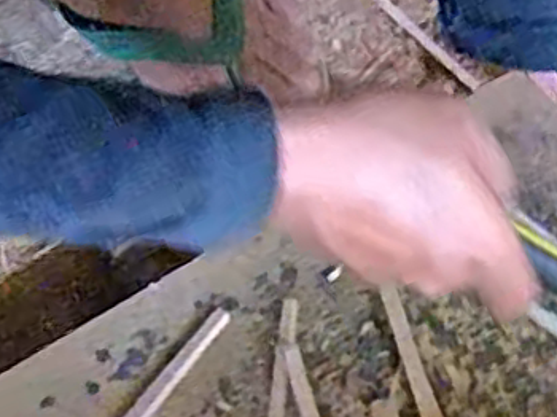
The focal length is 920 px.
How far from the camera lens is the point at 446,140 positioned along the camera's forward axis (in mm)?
324

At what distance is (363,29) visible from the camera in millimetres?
546

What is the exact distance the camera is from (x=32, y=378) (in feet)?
1.371

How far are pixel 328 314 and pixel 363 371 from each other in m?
0.032

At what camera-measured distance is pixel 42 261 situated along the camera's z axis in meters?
0.479

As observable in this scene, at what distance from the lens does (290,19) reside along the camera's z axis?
52.6cm

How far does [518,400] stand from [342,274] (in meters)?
0.097

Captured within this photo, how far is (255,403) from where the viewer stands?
0.417 metres

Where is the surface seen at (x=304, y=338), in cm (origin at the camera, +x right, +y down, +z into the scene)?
(1.2, 5.9, 43.3)

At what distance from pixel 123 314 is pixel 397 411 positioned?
0.435 ft

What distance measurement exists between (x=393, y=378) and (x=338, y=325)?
3.5 centimetres

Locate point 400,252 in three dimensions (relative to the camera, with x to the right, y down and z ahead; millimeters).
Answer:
(43, 15, 331)

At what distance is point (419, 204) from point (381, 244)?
2.0cm

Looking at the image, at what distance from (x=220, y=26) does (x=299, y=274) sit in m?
0.152

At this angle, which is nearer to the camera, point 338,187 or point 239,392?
point 338,187

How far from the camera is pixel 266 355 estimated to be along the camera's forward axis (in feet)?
1.403

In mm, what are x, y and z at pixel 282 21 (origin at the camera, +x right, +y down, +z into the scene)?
(2, -108, 524)

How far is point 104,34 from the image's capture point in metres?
0.486

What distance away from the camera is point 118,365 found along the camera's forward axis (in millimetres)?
426
